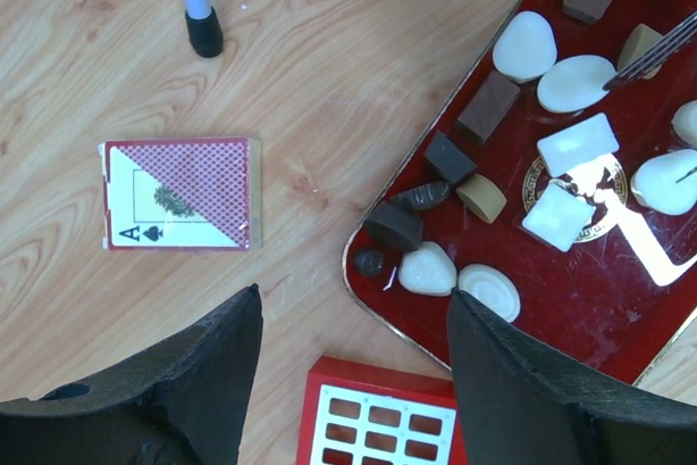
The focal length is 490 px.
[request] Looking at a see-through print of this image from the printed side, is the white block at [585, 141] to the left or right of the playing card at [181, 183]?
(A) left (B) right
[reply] (B) right
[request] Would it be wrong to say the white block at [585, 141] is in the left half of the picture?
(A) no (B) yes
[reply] (B) yes
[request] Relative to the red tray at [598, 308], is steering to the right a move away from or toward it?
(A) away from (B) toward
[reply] (B) toward
